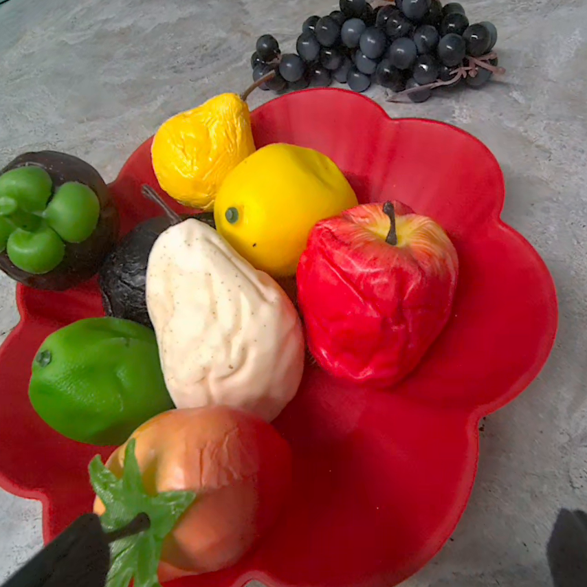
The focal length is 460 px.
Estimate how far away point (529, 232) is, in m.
0.259
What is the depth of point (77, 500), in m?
0.176
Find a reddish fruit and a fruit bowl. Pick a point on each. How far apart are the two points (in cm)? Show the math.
Reddish fruit: pixel (379, 266), depth ≈ 17.3 cm
Fruit bowl: pixel (384, 449), depth ≈ 19.2 cm
Gap in the image plane ≈ 7.1 cm
Depth gap = 19.2 - 17.3 = 1.9 cm
Straight-line distance = sqrt(gap in the image plane^2 + depth gap^2) = sqrt(7.1^2 + 1.9^2) = 7.3 cm
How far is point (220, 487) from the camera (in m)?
0.140
